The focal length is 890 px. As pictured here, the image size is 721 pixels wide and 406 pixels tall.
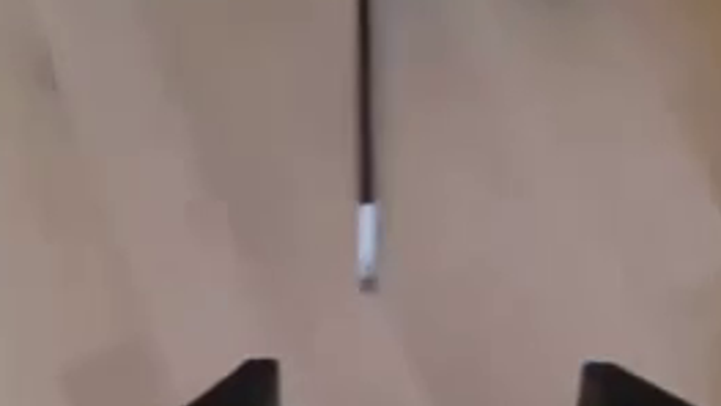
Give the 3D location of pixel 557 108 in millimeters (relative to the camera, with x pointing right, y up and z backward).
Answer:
(82, 39, -374)

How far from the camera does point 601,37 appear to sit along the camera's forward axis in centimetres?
37.9

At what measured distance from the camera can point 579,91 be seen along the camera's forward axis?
1.230 ft

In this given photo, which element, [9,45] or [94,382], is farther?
[9,45]

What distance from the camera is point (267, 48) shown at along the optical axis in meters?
0.39

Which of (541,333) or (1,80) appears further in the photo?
(1,80)

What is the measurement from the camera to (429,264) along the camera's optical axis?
367mm

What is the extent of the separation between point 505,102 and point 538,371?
112 mm

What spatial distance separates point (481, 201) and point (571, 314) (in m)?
0.06

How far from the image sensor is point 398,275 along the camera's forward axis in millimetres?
367

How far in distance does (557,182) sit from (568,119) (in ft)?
0.09

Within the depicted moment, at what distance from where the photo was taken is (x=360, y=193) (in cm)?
37.5

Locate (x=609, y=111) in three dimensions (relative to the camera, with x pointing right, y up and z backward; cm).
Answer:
(10.3, 3.8, -37.2)

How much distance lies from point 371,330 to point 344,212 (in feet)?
0.17

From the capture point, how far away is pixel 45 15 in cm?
40.6

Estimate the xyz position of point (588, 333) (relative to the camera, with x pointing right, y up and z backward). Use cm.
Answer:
(9.1, -5.2, -35.5)

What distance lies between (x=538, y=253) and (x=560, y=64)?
0.08 m

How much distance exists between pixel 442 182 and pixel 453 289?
4.5 centimetres

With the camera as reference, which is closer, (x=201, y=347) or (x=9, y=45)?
(x=201, y=347)

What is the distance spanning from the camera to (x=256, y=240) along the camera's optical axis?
376 millimetres

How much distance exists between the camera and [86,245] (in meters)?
0.38
